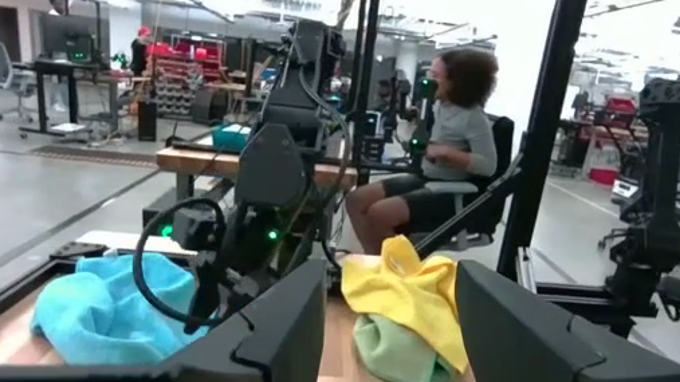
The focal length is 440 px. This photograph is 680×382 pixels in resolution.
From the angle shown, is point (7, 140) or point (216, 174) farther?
point (7, 140)

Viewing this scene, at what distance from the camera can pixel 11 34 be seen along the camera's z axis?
198.71 inches

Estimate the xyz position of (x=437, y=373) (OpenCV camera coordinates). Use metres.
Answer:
(0.120, 0.223, 0.518)

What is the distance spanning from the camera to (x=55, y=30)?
491.4 centimetres

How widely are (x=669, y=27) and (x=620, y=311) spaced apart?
475.8 cm

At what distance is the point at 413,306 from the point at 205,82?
476.8cm

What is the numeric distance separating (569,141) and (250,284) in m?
5.252

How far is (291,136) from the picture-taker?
42.9cm

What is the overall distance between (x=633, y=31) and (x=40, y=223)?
17.639 ft

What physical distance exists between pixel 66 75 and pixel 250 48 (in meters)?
2.231

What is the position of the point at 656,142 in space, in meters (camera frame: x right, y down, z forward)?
(0.497, -0.076, 0.658)

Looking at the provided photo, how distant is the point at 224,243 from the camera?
0.418m

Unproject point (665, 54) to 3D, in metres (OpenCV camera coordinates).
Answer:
(3.253, -1.367, 4.200)

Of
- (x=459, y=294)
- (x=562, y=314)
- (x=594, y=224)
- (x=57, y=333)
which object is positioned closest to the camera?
(x=562, y=314)

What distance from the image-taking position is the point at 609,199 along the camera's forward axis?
4.963 m

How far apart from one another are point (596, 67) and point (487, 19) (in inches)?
51.33

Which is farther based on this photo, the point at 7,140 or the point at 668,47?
the point at 7,140

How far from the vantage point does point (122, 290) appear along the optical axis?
595 mm

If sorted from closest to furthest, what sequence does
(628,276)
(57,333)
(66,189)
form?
1. (57,333)
2. (628,276)
3. (66,189)

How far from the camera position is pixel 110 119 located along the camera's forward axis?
17.512 feet

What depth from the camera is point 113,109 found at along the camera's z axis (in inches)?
205.87

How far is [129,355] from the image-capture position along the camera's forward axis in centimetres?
46.1

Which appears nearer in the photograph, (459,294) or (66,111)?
(459,294)
